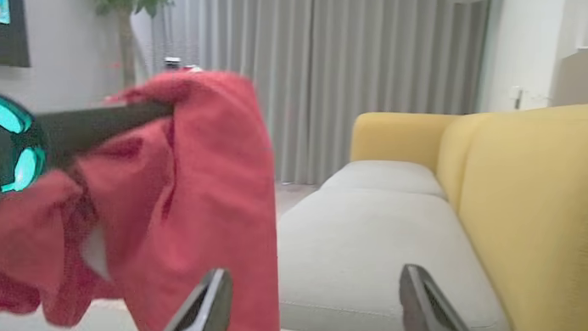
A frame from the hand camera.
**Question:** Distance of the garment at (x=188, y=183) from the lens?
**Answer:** 0.23 m

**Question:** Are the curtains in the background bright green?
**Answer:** No, the curtains in the background are grey.

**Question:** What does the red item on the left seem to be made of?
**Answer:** It seems to be made of soft fabric.

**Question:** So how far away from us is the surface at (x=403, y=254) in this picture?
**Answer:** 0.84 m

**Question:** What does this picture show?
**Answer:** A dark robot arm with glowing teal lights has a red cloth draped over it beside a sofa, with curtains behind and two gripper fingers at the bottom edge.

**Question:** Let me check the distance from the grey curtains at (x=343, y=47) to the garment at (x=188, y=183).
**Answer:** 3.85 m

